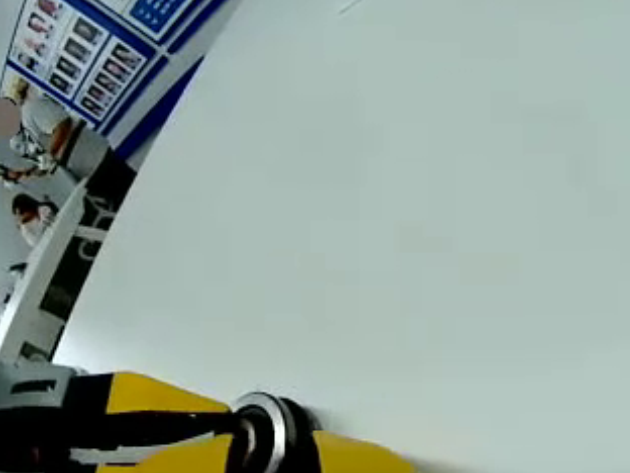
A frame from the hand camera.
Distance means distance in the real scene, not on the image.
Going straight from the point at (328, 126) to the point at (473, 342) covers 0.173 meters.
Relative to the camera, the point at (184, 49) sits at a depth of 2.480 meters.
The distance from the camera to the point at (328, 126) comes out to 0.255 meters.
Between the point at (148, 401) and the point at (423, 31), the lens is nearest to the point at (148, 401).
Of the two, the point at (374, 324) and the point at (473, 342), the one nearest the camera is the point at (473, 342).
